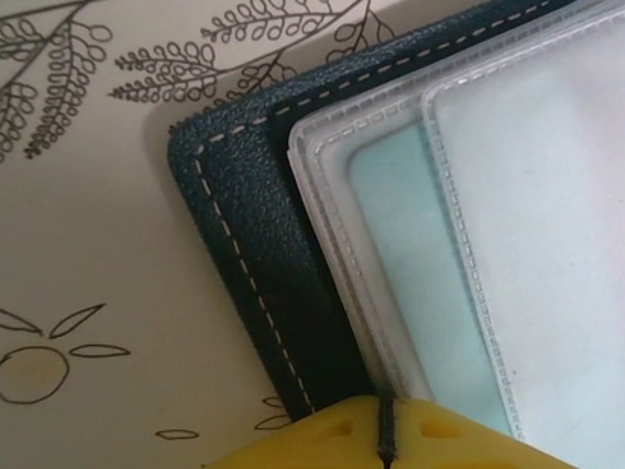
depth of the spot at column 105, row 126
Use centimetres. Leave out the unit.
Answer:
7.4
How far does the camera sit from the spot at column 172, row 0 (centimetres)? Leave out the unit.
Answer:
7.2
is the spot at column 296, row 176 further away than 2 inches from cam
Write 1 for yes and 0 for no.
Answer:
1
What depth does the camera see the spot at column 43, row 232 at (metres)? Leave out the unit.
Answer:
0.075
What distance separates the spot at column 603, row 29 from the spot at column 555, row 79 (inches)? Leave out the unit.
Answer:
0.4
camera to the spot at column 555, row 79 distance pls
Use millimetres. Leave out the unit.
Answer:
78
